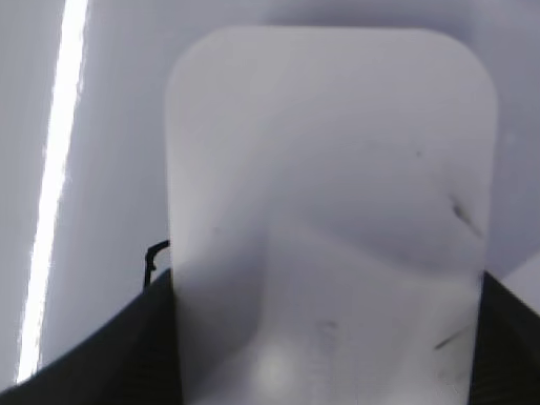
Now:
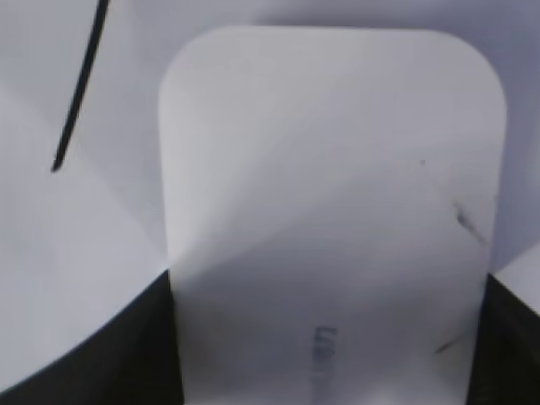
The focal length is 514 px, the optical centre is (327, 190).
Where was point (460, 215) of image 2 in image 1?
moved
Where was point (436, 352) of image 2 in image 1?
moved
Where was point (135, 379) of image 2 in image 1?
on the gripper
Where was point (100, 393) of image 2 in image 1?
on the gripper
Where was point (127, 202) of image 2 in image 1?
out of view
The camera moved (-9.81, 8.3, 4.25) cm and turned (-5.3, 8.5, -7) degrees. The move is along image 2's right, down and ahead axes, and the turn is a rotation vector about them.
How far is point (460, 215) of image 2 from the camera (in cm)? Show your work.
Same point in image 1: it moved, so can't triangulate
Depth by eye ≈ 9.5 cm
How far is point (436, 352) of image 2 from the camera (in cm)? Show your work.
Same point in image 1: it moved, so can't triangulate
Depth by eye ≈ 10.4 cm
